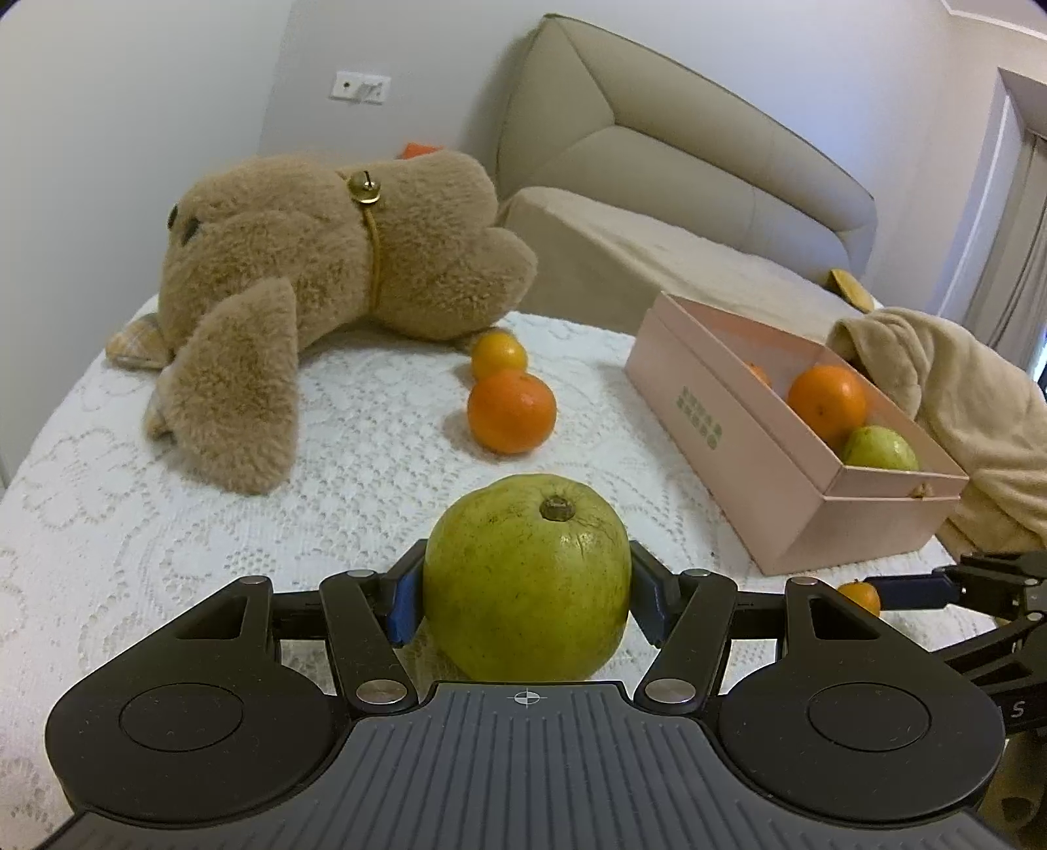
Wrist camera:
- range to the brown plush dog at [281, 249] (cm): 18.3
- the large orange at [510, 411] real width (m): 0.041
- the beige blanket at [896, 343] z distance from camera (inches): 13.5
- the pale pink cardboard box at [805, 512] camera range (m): 0.189
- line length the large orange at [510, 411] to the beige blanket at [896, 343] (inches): 14.5
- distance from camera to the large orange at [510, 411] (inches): 8.7
